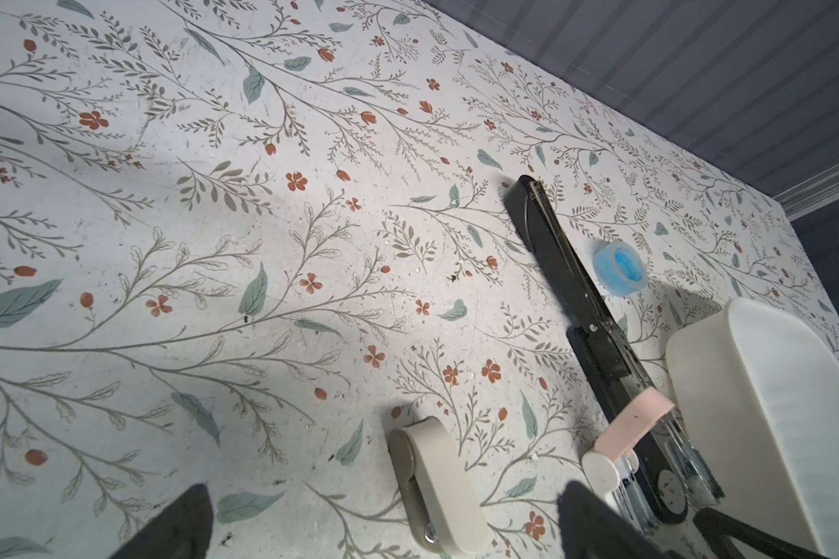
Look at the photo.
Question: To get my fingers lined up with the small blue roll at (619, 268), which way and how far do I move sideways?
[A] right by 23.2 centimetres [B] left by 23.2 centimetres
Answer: A

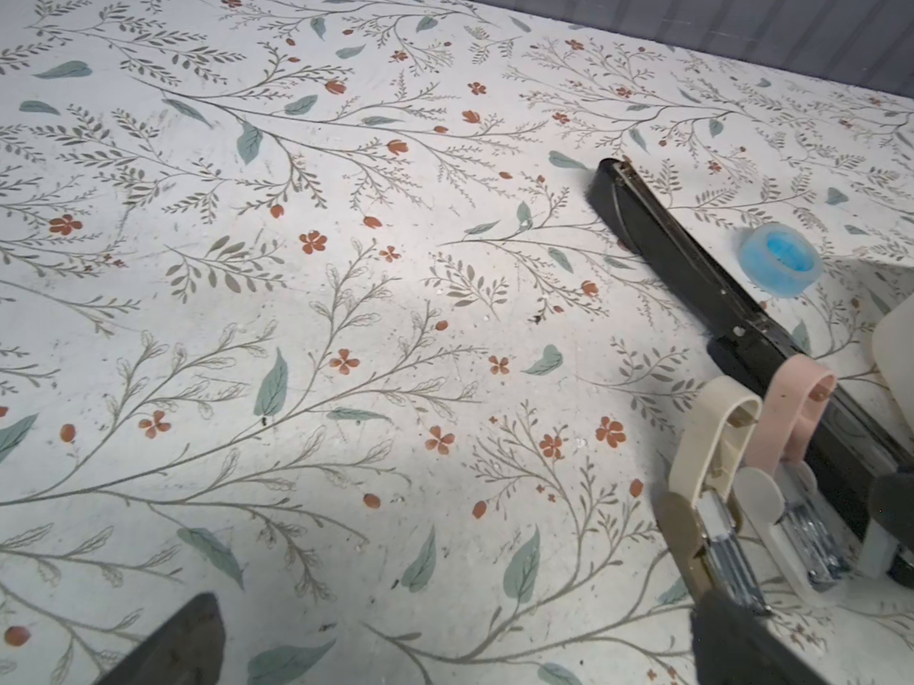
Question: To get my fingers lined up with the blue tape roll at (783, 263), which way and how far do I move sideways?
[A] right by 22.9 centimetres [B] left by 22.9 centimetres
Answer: A

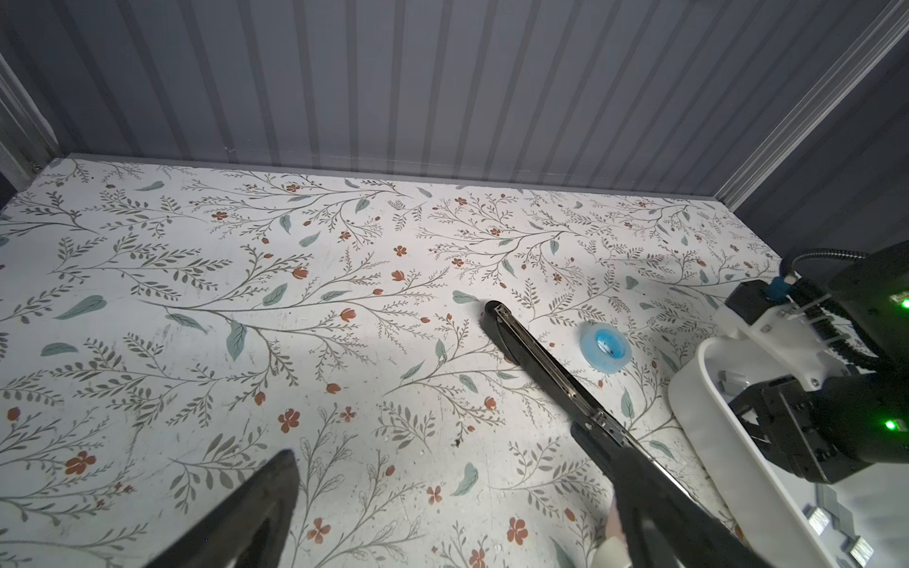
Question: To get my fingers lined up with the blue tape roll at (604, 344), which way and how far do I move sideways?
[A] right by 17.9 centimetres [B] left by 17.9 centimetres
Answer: A

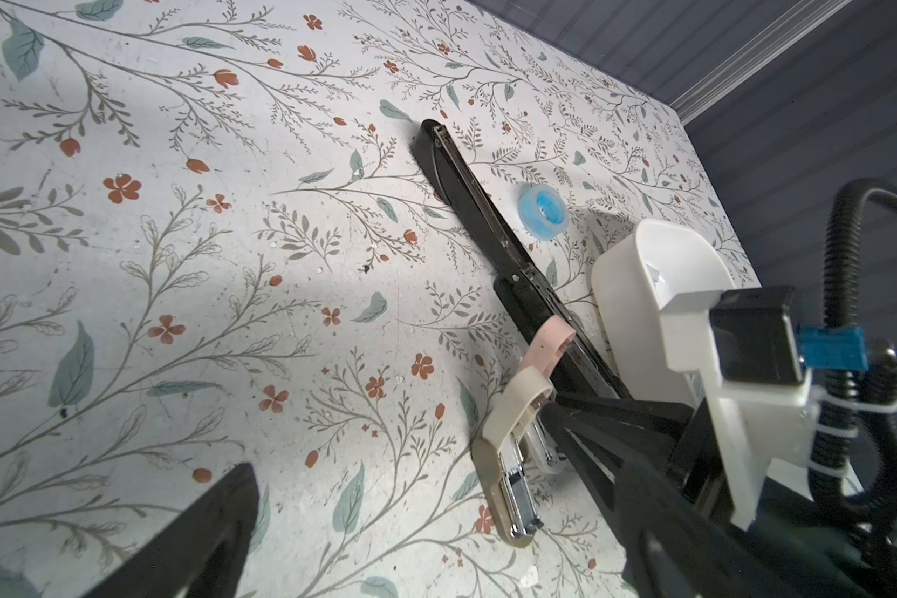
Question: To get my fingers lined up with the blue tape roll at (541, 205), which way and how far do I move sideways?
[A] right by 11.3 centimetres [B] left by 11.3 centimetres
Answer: A

